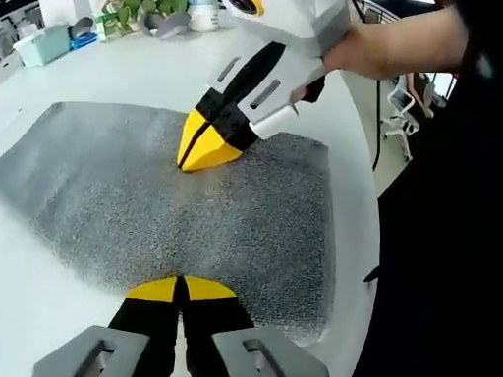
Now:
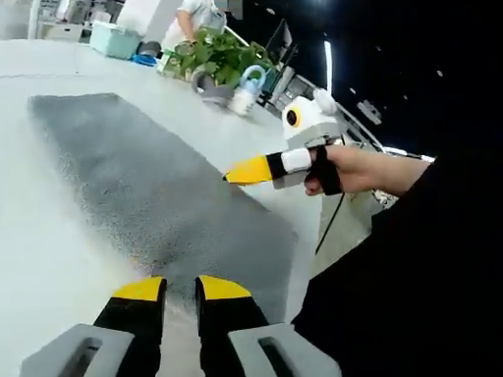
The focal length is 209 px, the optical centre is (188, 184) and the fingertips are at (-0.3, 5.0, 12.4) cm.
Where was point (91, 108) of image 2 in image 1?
[38, 140]
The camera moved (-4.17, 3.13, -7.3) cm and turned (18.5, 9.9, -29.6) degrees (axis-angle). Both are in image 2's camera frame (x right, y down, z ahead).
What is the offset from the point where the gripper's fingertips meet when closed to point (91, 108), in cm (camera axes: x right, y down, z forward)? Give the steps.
Same point in image 1: (38, 140)
Lens distortion: too large to triangulate
Depth ≈ 26.6 cm
Right of the camera ≈ -14.1 cm
Down from the camera ≈ -11.0 cm
Offset = (right, down, depth) − fingertips = (-14.1, -11.0, 26.6) − (-0.3, 5.0, 12.4) = (-13.8, -16.0, 14.2) cm
If I closed now, would that point be between the fingertips? no
